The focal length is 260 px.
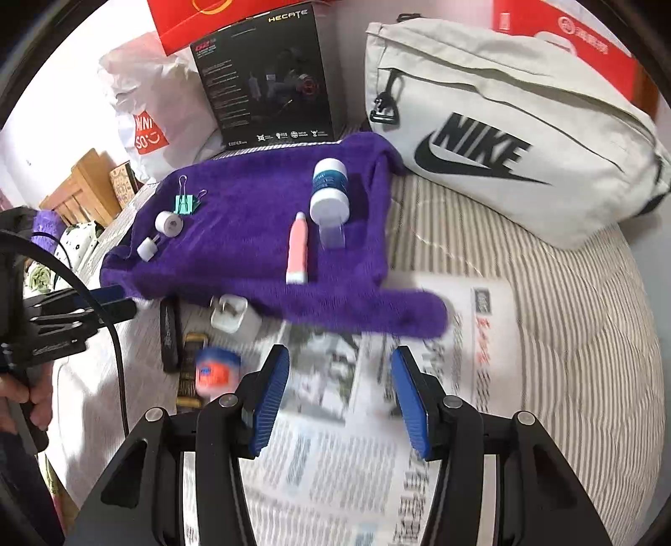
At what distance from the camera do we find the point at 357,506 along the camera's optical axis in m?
0.114

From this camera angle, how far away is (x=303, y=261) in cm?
20.9

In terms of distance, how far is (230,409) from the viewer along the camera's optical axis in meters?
0.071

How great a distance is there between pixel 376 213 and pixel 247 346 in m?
0.147

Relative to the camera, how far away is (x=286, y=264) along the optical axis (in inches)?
8.80

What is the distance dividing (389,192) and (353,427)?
202mm

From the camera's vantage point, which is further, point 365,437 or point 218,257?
point 218,257

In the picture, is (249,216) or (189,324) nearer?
(189,324)

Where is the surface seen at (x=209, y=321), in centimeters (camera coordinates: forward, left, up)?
(20.6, 11.6, -3.1)

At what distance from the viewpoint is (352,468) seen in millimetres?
131

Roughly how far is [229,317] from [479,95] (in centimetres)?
29.0

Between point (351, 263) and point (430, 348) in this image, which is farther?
point (351, 263)

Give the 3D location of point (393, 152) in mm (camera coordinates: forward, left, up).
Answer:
(253, -58, 147)

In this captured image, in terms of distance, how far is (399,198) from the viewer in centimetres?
26.4

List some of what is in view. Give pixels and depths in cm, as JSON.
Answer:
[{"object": "Vaseline jar", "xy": [218, 371], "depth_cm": 15.9}]

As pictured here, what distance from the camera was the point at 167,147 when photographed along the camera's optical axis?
32.3 centimetres

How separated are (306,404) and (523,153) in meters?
0.270

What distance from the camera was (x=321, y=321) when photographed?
18.2cm
